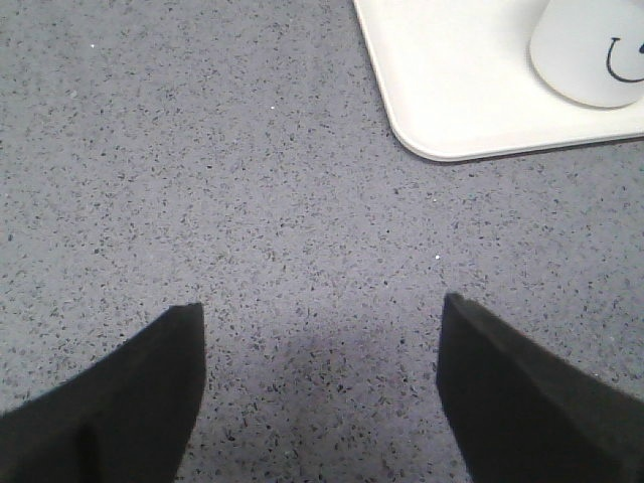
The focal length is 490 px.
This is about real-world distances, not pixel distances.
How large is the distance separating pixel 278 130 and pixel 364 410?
0.174 meters

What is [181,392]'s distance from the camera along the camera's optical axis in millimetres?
102

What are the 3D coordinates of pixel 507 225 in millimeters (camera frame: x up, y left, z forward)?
(-4, -109, 292)

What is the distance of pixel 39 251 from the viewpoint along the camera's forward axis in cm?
26.9

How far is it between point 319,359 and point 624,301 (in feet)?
0.563

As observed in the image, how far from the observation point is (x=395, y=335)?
0.258m

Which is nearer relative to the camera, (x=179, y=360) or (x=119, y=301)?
(x=179, y=360)

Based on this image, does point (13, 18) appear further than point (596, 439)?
Yes

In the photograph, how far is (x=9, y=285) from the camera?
25.9 centimetres

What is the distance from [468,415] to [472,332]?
17 millimetres

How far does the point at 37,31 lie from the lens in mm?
342

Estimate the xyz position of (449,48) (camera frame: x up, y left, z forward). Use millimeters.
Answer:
(122, -91, 356)

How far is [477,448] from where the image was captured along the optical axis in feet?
0.317

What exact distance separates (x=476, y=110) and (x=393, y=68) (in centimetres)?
6.3

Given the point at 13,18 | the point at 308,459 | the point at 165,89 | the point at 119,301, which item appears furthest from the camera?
the point at 13,18

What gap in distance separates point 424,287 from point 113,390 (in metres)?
0.214

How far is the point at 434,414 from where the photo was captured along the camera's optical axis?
0.791 feet

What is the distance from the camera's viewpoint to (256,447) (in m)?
0.231

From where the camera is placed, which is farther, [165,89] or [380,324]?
[165,89]

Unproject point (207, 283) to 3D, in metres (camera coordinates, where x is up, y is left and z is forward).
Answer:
(-0.034, 0.062, 0.265)

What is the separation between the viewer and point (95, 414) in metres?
0.072

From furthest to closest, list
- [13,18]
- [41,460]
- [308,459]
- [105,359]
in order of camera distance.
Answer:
[13,18] → [308,459] → [105,359] → [41,460]

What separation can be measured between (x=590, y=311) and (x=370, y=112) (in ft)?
0.574
